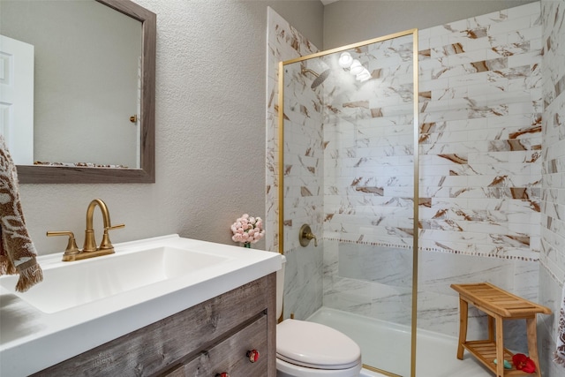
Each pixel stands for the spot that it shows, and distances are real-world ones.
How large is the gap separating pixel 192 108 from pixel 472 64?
82.6 inches

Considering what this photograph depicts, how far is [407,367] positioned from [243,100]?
1.87m

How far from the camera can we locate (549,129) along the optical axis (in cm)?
185

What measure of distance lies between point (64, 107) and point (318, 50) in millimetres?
2203

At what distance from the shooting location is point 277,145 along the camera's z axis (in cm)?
209

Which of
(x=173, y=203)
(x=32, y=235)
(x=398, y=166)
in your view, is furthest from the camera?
(x=398, y=166)

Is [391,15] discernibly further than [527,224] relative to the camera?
Yes

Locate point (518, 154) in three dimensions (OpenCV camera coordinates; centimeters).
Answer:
(167, -24, 211)

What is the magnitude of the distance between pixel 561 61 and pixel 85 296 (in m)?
2.46

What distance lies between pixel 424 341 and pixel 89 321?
8.09 feet

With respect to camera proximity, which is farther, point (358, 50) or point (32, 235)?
point (358, 50)

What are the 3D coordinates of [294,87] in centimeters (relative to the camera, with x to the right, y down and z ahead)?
(9, -72, 214)

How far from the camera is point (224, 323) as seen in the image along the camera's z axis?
0.80 metres

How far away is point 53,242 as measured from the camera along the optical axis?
3.21 feet

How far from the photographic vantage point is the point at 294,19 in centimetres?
229

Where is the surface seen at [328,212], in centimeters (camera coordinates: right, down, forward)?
(35, 18, 224)

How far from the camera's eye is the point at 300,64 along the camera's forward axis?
6.91 ft

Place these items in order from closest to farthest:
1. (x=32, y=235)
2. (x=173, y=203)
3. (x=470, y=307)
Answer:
(x=32, y=235), (x=173, y=203), (x=470, y=307)

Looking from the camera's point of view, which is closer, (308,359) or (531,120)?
(308,359)

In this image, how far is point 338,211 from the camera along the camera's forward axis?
220 centimetres

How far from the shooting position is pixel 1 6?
87cm

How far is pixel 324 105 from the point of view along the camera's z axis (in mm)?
2197

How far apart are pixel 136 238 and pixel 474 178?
7.51 feet
